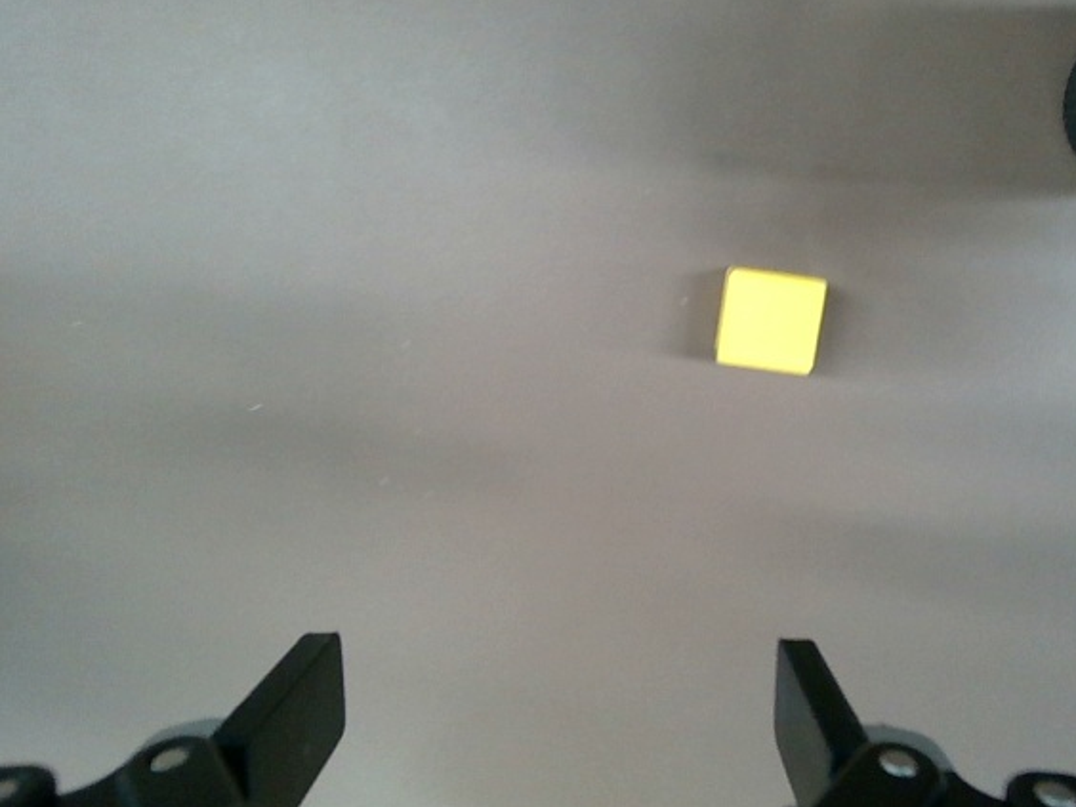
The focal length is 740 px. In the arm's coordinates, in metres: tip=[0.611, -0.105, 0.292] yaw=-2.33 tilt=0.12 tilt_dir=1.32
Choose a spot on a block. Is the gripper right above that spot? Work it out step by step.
Block: pixel (771, 321)
Spot straight below the gripper: (644, 401)
Error right in the picture ≈ 0.070 m
Error up in the picture ≈ 0.054 m
Picture right, in the arm's axes = (cos(yaw), sin(yaw)) = (cos(-2.33), sin(-2.33)) = (-0.688, -0.725)
Picture up, in the arm's axes = (-sin(yaw), cos(yaw)) = (0.725, -0.688)
Move = error right × picture right + error up × picture up = 0.070 × (-0.688, -0.725) + 0.054 × (0.725, -0.688) = (-0.009, -0.088) m
Target = tip + move = (0.611, -0.105) + (-0.009, -0.088) = (0.602, -0.193) m
Distance to move = √((-0.009)² + (-0.088)²) = 0.088 m
Lined up (within 0.02 m)? 0.088 ≥ 0.02, so no
